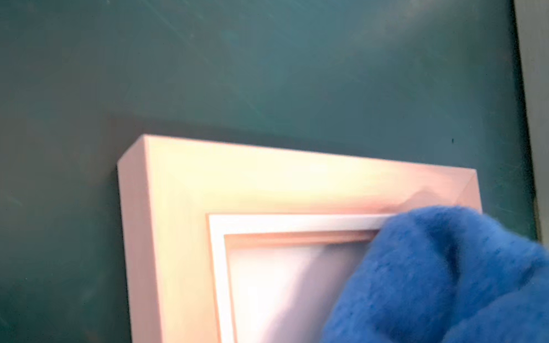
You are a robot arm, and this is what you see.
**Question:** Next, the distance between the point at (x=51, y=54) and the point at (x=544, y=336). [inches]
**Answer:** 5.2 inches.

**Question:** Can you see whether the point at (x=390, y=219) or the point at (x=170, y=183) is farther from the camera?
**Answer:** The point at (x=390, y=219).

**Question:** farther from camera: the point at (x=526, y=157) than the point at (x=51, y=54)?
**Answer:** Yes.

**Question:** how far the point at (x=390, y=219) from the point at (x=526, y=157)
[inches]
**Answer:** 7.0 inches.

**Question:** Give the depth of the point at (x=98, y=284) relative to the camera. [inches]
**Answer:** 3.4 inches.

